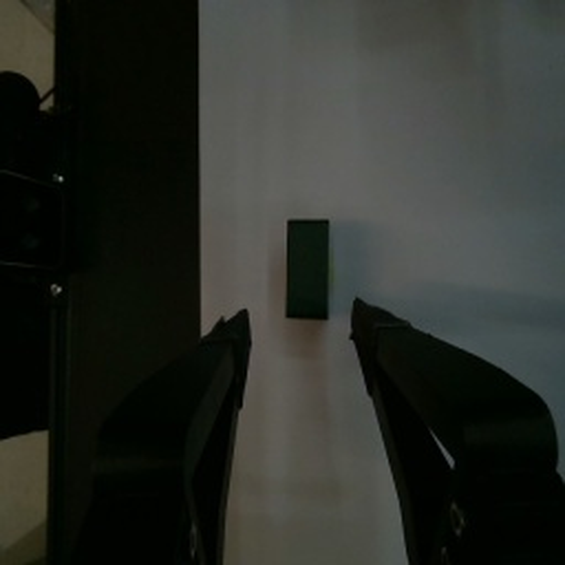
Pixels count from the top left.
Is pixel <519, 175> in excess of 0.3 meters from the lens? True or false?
false
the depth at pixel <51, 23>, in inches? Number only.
8.9
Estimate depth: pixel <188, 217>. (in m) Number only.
0.209
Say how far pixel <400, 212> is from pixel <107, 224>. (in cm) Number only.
18.0
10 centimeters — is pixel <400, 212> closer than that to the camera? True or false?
false
